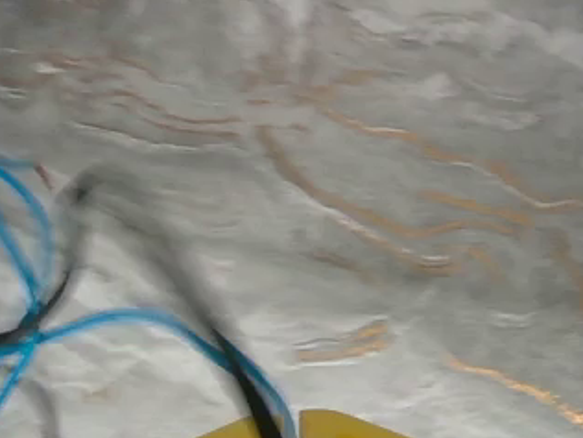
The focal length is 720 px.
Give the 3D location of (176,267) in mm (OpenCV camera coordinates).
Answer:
(-28, 11, 177)

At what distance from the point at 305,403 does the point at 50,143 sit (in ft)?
0.335

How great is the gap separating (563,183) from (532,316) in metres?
0.024

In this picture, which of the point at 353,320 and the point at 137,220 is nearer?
the point at 353,320

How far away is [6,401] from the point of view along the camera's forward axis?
21.9 cm

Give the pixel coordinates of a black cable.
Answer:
[249,387]

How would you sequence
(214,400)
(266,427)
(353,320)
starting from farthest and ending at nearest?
1. (214,400)
2. (353,320)
3. (266,427)

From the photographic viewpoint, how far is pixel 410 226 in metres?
0.142

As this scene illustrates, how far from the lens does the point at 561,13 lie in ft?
0.401

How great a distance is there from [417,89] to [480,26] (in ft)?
0.054

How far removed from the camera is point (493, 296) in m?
0.133

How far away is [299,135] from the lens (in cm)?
15.4

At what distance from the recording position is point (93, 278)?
7.64 inches

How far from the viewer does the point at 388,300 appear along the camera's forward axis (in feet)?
0.477

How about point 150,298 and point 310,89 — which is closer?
point 310,89

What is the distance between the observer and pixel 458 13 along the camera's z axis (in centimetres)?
13.3

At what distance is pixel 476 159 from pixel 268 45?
53mm

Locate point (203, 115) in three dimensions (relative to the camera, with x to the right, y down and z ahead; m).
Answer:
(-0.021, -0.024, 0.169)
